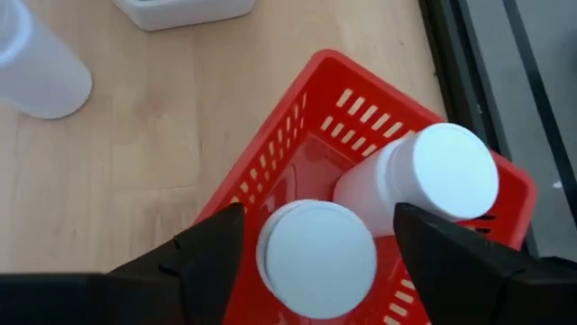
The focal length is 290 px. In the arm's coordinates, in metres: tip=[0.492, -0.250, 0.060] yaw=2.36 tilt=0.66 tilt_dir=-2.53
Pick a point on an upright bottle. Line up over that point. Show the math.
Upright bottle: pixel (317, 257)
Spot straight below the gripper: (318, 213)
Offset right in the picture ~ -0.004 m
Offset up in the picture ~ -0.016 m
Picture right, in the arm's axes = (cos(yaw), sin(yaw)) = (cos(2.36), sin(2.36)) = (-0.710, 0.704)
Picture up, in the arm's axes = (-sin(yaw), cos(yaw)) = (-0.704, -0.710)
Move = offset right * picture right + offset up * picture up = -0.004 * (-0.710, 0.704) + (-0.016) * (-0.704, -0.710) = (0.014, 0.009) m
Target = tip + move = (0.492, -0.250) + (0.014, 0.009) = (0.506, -0.241) m
Distance to move = sqrt(0.014**2 + 0.009**2) = 0.017 m
Lined up before the move (within 0.02 m)? 0.017 < 0.02, so yes
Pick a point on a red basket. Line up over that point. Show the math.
Red basket: pixel (306, 135)
Spot straight below the gripper: (318, 213)
Offset right in the picture ~ 0.004 m
Offset up in the picture ~ 0.049 m
Picture right, in the arm's axes = (cos(yaw), sin(yaw)) = (cos(2.36), sin(2.36)) = (-0.710, 0.704)
Picture up, in the arm's axes = (-sin(yaw), cos(yaw)) = (-0.704, -0.710)
Move = offset right * picture right + offset up * picture up = 0.004 * (-0.710, 0.704) + 0.049 * (-0.704, -0.710) = (-0.037, -0.032) m
Target = tip + move = (0.492, -0.250) + (-0.037, -0.032) = (0.455, -0.282) m
Distance to move = sqrt((-0.037)**2 + (-0.032)**2) = 0.049 m
Lined up before the move (within 0.02 m)? 0.049 >= 0.02, so no
